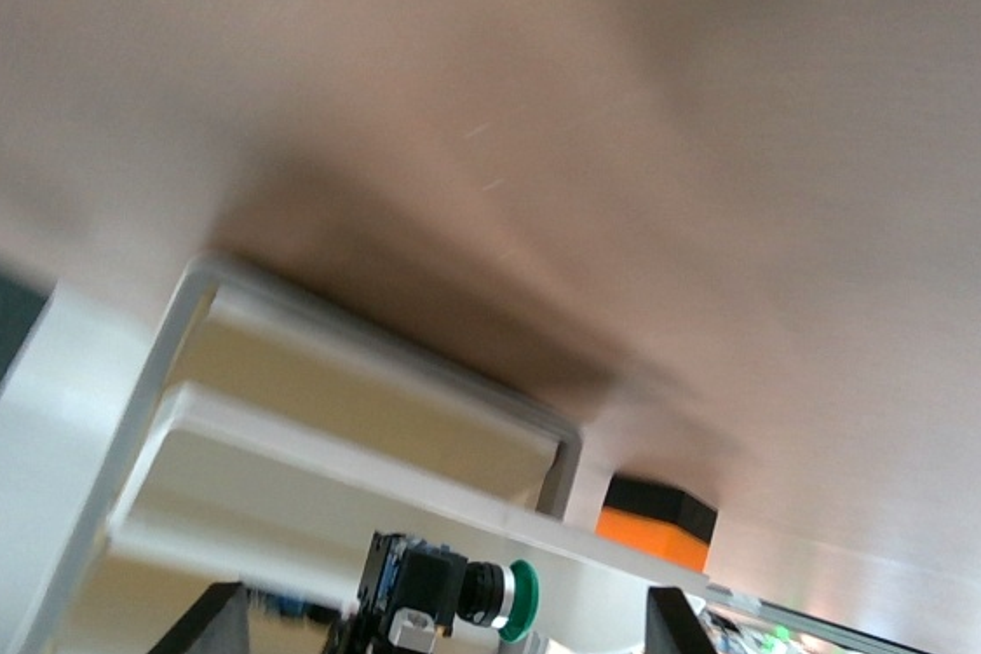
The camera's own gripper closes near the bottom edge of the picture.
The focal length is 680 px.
how far left or right do the fingers have to go to be in line with the orange cube
I need it in mm.
=> right 151 millimetres
How much approach distance remains between the fingertips and the orange cube in mm?
=> approximately 393 millimetres
